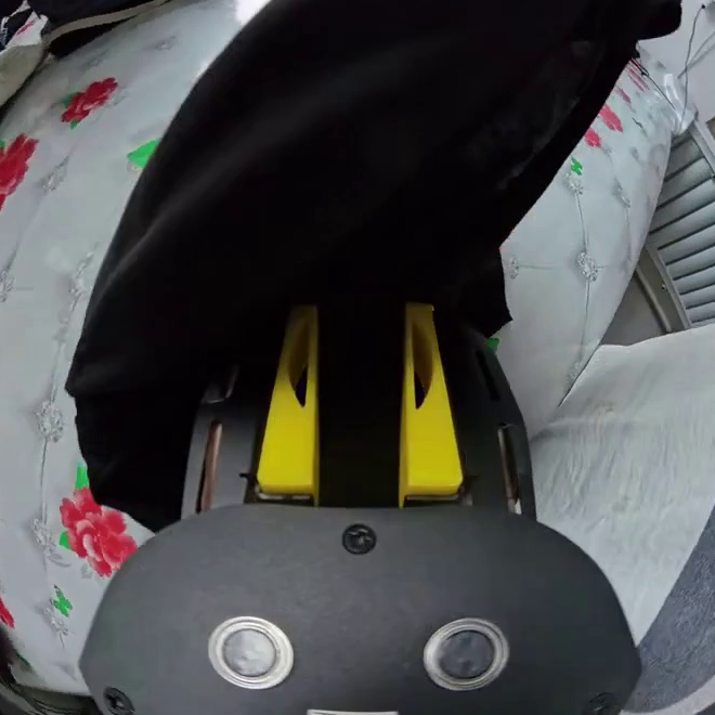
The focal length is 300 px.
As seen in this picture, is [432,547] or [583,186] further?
[583,186]

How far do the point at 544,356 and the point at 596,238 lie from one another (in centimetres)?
18.8

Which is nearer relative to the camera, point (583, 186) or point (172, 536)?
point (172, 536)

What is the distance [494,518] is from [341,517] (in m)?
0.029

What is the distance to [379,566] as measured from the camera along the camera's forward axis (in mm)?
47

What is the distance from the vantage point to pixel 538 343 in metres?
0.250

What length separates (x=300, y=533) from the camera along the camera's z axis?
5.1 centimetres

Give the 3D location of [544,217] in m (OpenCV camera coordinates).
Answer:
(0.206, -0.146, 0.271)

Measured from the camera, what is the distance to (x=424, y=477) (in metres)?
0.067

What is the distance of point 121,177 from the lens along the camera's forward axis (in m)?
0.204

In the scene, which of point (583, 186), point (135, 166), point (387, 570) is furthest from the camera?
point (583, 186)

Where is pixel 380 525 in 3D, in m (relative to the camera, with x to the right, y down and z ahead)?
(0.004, 0.031, 0.053)

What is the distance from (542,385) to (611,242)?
9.25 inches

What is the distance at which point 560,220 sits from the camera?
27.5 centimetres

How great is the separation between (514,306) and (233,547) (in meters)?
0.271

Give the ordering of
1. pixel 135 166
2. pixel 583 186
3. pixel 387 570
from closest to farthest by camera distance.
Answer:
pixel 387 570 → pixel 135 166 → pixel 583 186

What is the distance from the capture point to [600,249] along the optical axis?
0.283 metres

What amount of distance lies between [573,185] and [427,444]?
0.412 metres

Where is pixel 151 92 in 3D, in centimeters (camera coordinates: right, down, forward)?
(-24.6, -28.8, 21.4)

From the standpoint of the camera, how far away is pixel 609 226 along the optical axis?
29.2cm

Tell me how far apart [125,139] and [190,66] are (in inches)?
5.21

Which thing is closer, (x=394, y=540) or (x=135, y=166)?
(x=394, y=540)

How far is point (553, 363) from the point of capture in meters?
0.250
